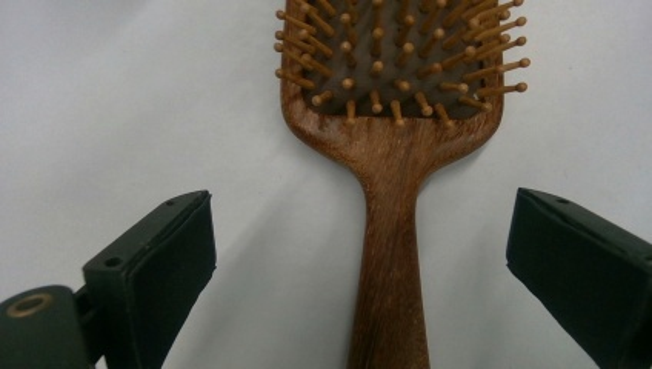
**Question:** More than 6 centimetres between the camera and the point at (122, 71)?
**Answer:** Yes.

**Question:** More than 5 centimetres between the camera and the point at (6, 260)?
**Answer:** Yes.

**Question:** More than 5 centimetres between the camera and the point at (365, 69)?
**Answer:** Yes.

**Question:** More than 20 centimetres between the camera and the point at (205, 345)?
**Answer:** No.

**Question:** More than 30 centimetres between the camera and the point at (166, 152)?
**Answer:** No.

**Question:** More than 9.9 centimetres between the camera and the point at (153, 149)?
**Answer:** Yes.

